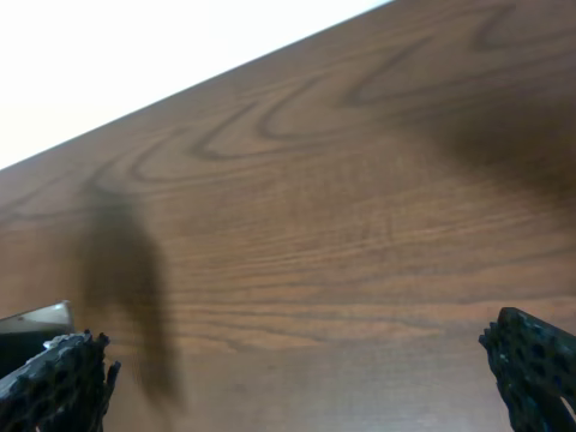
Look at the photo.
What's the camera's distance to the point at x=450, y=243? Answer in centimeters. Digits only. 33.6
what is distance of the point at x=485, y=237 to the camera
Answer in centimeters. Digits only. 32.5
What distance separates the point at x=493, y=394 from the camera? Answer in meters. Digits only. 0.293
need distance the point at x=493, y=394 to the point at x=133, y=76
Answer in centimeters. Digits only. 52.8
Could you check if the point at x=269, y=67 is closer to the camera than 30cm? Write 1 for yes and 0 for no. 0
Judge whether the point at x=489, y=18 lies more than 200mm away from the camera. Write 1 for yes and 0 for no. 1
